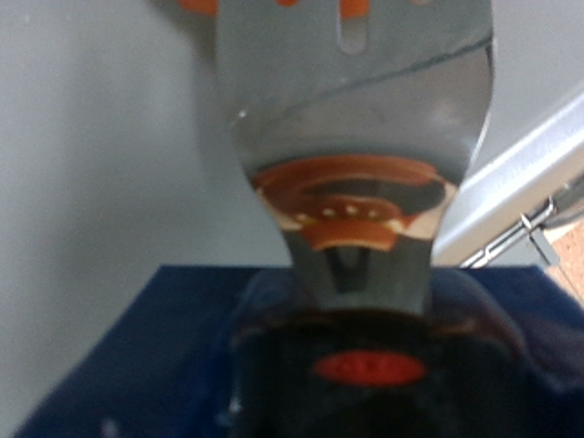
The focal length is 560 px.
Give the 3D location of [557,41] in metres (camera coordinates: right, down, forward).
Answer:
(0.060, -0.042, 0.132)

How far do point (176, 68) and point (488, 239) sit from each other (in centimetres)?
8.9

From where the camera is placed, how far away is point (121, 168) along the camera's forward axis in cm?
13.0

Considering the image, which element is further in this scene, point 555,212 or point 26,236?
point 555,212

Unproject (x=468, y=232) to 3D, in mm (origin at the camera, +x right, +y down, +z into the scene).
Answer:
(41, 4, 137)

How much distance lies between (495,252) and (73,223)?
215mm

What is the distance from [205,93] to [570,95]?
0.284ft

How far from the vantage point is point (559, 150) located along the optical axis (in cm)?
13.6

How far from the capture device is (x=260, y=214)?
12.8 centimetres

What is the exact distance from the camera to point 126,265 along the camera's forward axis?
5.01 inches

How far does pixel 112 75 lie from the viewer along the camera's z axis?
0.13m

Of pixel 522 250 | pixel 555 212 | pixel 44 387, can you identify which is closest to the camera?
pixel 44 387

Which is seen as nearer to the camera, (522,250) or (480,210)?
(480,210)

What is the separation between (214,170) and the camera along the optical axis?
129 mm

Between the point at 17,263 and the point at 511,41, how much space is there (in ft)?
0.41

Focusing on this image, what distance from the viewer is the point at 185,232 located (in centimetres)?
12.8

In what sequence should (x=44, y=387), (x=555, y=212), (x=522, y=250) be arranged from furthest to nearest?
(x=522, y=250)
(x=555, y=212)
(x=44, y=387)

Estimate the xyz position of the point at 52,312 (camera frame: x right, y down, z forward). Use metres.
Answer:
(-0.056, 0.021, 0.127)

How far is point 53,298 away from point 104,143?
0.04 metres

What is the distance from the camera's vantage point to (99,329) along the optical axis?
4.97 inches

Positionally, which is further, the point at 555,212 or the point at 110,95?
the point at 555,212

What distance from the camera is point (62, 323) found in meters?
0.13

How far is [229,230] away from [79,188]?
36 millimetres
